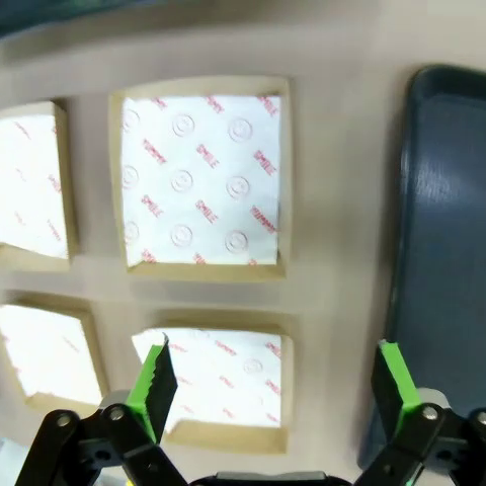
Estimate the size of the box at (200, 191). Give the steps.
Real size: about 15.9 cm
Edge pixels: (199, 78), (202, 280)
Size in the image = sqrt((202 - 199)^2 + (280 - 78)^2) = 202 px
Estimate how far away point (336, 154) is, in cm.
26.1
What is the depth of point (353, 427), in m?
0.344
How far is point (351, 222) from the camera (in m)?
0.276
